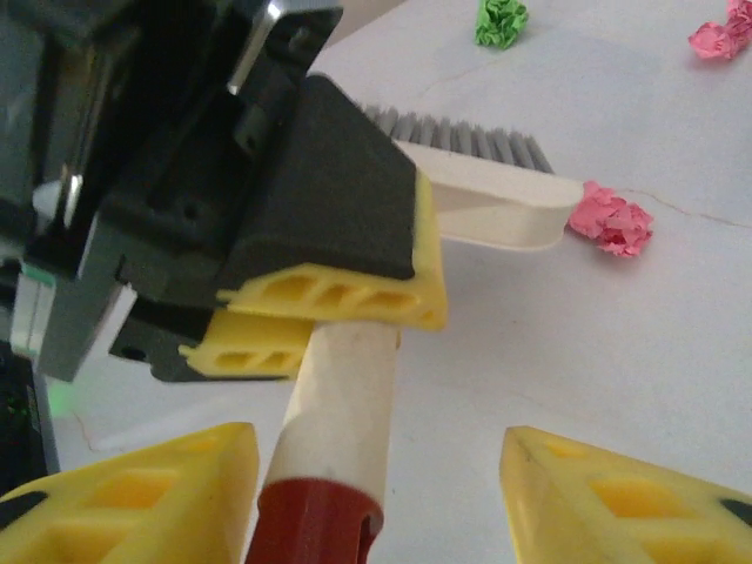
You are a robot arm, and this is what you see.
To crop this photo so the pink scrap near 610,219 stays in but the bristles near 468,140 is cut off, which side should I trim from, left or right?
Left
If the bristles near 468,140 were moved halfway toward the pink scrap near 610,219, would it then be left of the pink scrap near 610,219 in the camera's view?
Yes
